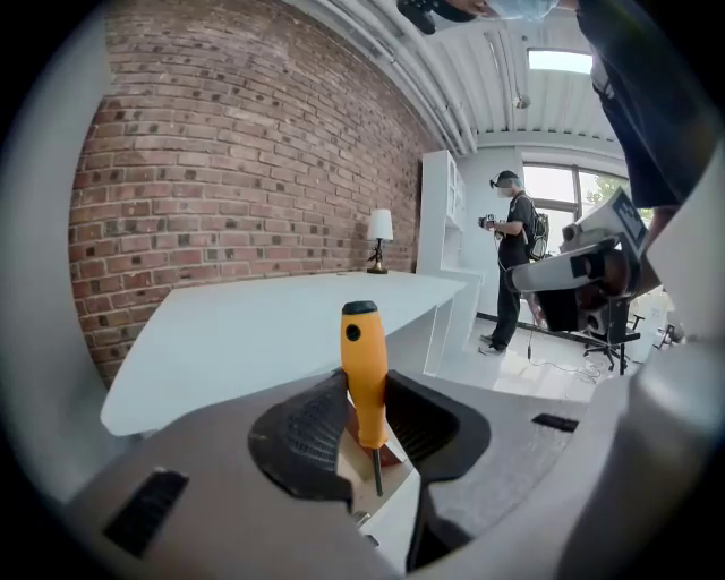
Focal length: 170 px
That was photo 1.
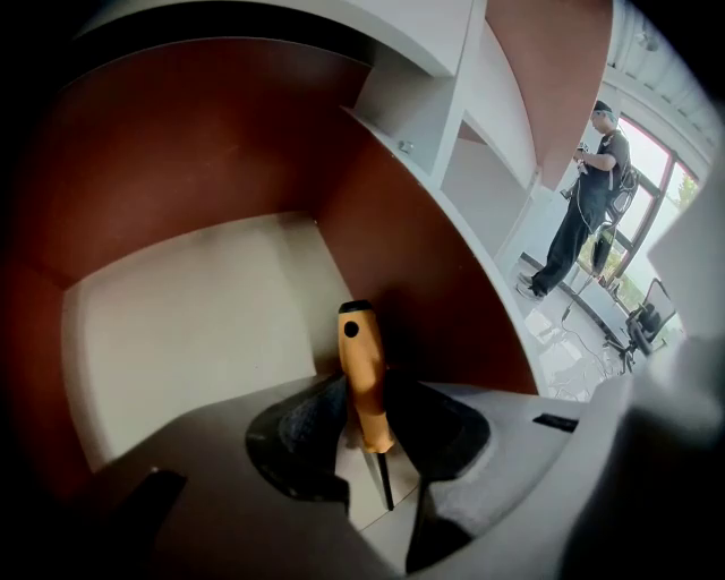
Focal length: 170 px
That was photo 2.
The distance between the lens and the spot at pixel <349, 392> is 3.8 inches.
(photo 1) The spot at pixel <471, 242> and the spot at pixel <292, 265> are 103.8 inches apart.
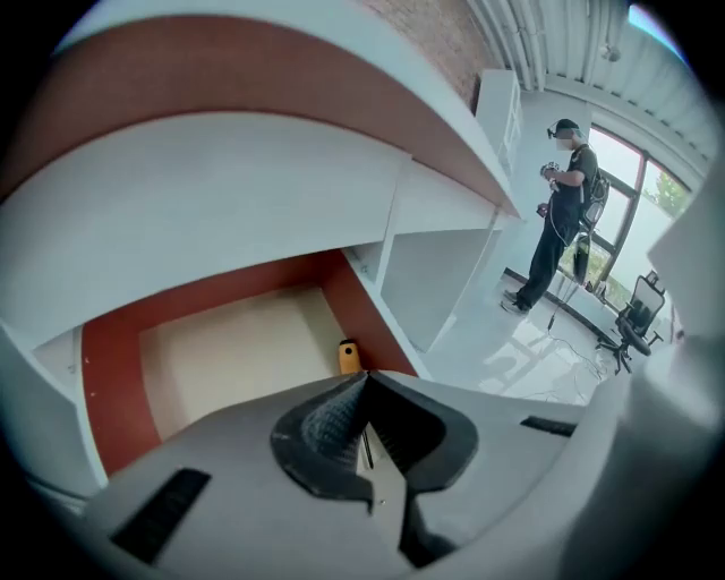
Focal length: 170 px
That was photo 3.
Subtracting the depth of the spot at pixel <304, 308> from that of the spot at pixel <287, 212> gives -5.7 inches.
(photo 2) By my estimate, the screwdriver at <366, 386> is 3.7 inches from the camera.
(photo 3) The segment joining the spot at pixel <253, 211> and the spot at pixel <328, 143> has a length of 2.2 inches.
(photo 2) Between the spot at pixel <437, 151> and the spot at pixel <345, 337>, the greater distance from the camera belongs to the spot at pixel <345, 337>.
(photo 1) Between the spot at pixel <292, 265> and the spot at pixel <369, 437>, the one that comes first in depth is the spot at pixel <369, 437>.
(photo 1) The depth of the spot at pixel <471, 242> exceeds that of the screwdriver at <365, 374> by 90.2 inches.
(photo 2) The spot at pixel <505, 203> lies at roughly 15.3 inches from the camera.
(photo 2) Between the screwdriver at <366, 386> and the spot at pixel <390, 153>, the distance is 5.1 inches.
